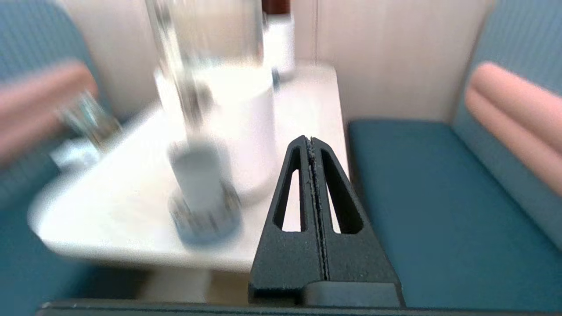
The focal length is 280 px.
**Find out if the cup at x=197, y=175 is farther than 63 cm from the camera
True or false?**
False

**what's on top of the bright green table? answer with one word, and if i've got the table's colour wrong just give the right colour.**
white

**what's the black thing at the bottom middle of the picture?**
a robot gripper

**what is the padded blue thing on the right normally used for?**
sitting on

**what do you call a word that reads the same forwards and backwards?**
a word that reads the same both ways is called a palindrome.

**Guess how far the spot at pixel x=104, y=98 is from the lens.**
162.5 cm

**Measure how far the cup at x=197, y=175 and the spot at pixel x=25, y=293 are from each other.**
67.7 cm

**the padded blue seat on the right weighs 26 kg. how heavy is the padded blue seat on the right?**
the padded blue seat weighs 26 kg.

